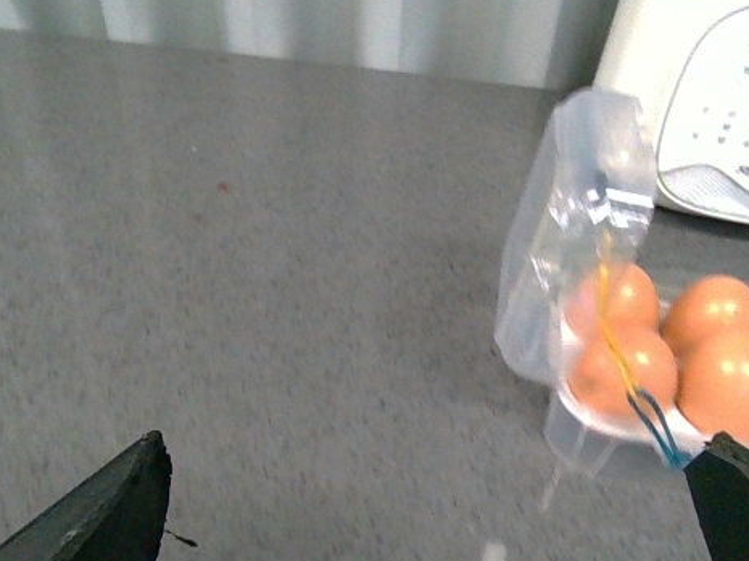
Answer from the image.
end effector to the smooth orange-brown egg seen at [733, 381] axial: 12 centimetres
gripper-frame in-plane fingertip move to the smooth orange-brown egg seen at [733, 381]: 13 centimetres right; 7 centimetres down
